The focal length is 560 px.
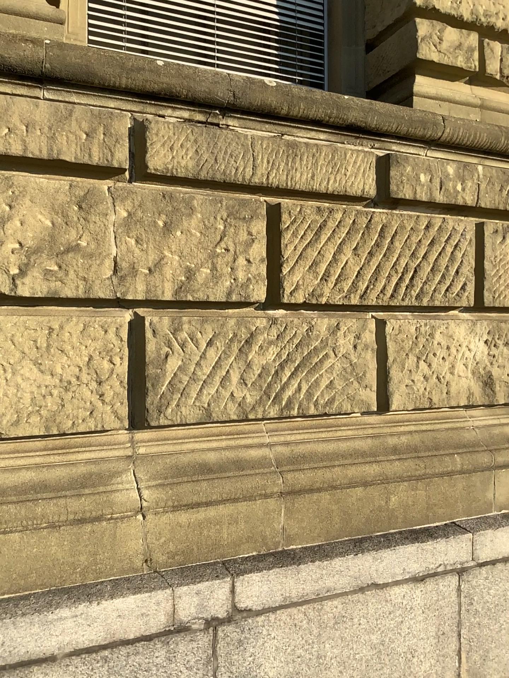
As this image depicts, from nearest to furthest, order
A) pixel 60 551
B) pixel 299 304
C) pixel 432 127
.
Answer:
pixel 60 551 → pixel 299 304 → pixel 432 127

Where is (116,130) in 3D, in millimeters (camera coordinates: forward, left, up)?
(2176, 528, 780)

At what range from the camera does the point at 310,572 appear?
223cm

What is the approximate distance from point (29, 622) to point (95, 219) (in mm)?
1411

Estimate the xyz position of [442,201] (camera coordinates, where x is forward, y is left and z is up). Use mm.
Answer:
(2795, -939, 647)

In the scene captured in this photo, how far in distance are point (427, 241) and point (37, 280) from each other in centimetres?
181

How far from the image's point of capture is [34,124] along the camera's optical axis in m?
2.03

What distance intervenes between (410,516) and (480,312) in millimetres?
1101

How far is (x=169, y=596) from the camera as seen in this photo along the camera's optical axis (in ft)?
6.61

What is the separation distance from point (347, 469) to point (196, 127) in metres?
1.61

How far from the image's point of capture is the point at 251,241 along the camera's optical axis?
2.39 metres

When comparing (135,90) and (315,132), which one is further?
(315,132)

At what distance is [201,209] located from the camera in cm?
230

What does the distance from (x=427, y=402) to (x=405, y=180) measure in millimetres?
1102

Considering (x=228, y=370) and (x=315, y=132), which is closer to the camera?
(x=228, y=370)

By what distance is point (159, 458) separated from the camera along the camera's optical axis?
225cm

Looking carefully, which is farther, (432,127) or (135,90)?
(432,127)

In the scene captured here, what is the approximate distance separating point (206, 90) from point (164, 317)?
0.95m

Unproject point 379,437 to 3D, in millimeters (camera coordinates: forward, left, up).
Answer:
(2652, -592, -497)

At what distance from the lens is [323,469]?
97.4 inches

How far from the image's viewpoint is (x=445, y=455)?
2736mm

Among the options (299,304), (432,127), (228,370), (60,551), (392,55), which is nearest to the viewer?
(60,551)

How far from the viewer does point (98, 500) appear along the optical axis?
208cm
